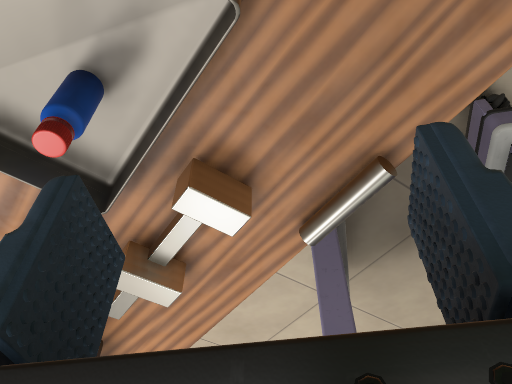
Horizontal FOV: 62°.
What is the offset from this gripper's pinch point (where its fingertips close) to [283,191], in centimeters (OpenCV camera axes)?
(3.0, -0.3, 31.8)

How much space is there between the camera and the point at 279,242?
0.50m

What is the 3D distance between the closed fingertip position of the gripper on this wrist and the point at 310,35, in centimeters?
24.9

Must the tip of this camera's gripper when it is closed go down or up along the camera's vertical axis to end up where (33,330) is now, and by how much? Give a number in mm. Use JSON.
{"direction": "down", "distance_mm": 29}

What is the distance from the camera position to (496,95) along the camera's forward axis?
1.14 metres

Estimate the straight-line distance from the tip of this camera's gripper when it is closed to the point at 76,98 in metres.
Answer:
0.24

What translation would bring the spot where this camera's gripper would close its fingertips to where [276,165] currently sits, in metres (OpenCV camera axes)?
(0.022, -0.029, 0.295)

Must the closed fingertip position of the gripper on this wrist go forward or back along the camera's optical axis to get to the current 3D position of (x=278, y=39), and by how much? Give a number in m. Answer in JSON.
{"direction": "forward", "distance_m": 0.211}

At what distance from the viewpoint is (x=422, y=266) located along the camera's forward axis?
5.452 feet

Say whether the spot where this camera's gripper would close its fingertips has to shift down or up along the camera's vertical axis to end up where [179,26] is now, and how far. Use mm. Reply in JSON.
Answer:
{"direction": "up", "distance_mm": 131}

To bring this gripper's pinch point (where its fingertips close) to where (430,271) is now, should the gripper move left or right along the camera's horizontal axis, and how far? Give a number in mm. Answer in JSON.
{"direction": "right", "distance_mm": 48}

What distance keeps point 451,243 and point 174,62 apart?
0.30 metres

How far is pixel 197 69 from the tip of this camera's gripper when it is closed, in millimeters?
216

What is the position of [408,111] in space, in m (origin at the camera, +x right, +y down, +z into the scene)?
(0.138, -0.073, 0.386)

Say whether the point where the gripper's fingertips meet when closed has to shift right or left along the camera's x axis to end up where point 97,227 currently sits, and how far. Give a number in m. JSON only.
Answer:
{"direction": "left", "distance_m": 0.047}

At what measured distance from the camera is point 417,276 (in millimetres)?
1703

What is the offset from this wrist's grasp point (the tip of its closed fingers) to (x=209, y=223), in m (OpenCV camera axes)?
(-0.044, 0.028, 0.285)

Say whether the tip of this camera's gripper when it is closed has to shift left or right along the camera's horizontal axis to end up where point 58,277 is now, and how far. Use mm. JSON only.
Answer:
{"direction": "left", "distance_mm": 48}

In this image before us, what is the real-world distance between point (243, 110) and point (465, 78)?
0.19 m

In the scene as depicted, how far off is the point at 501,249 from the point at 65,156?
1.344 feet
